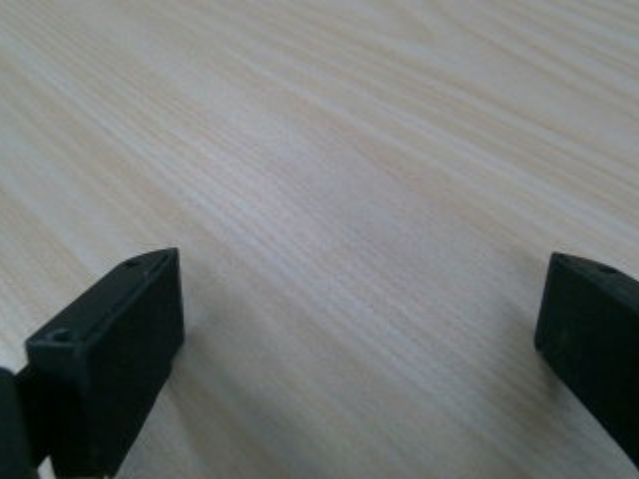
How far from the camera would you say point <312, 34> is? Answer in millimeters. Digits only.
153
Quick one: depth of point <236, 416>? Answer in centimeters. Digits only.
9.3
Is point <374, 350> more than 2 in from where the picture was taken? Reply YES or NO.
YES.
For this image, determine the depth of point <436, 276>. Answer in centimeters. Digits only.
10.9
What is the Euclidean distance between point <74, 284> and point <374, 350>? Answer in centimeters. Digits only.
7.5
